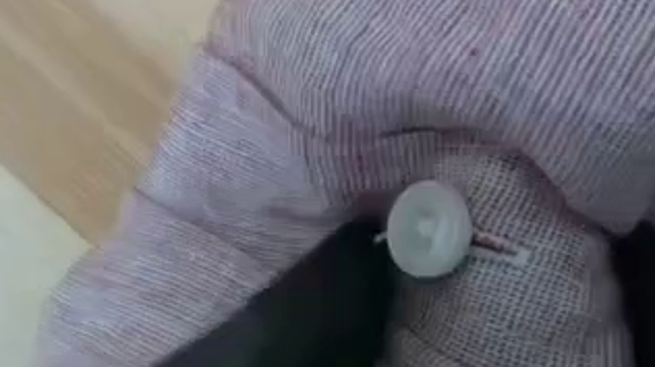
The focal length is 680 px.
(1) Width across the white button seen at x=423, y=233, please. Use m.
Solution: 0.012 meters
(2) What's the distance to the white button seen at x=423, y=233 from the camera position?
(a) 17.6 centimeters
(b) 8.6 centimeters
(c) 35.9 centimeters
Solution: b
